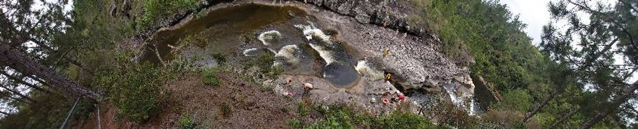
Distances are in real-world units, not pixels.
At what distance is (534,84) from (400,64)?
932 centimetres

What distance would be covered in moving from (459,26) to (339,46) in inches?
541

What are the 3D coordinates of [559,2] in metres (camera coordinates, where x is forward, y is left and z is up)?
(14.59, -7.60, 1.96)

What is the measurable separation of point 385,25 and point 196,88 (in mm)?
19393

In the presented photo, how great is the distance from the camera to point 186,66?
74.8 feet

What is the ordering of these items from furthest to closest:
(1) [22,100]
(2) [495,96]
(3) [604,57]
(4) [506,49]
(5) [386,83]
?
(4) [506,49] → (2) [495,96] → (5) [386,83] → (1) [22,100] → (3) [604,57]

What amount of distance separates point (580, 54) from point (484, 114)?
47.3 ft

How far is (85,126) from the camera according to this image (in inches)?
719

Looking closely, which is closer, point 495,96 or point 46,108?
point 46,108

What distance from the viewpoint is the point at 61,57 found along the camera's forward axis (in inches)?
730

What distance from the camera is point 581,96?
14367 millimetres

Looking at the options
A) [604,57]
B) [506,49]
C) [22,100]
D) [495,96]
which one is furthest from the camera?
[506,49]

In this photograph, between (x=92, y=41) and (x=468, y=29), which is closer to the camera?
(x=92, y=41)

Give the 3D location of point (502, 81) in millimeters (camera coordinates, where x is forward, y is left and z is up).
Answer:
(40062, -15907, -1475)

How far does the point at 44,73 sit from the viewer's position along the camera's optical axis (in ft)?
53.7

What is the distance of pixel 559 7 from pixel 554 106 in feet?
40.3

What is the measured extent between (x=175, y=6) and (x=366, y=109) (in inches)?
593

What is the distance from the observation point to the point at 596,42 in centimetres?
1398

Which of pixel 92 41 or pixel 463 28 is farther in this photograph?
pixel 463 28

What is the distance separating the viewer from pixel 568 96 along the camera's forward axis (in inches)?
672

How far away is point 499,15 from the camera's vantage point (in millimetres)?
48906

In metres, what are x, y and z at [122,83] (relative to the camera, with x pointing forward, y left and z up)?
(16.11, 6.85, -0.67)

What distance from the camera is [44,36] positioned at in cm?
1794
